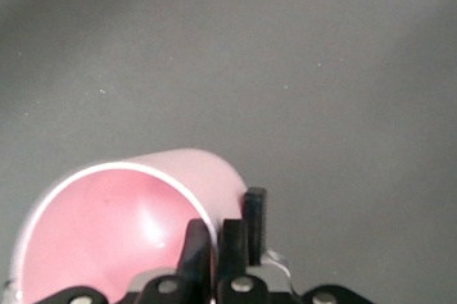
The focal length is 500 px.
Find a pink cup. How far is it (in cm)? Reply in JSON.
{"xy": [105, 226], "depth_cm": 22.0}
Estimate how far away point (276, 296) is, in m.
0.125
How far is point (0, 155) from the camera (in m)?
0.609
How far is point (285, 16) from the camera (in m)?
0.512
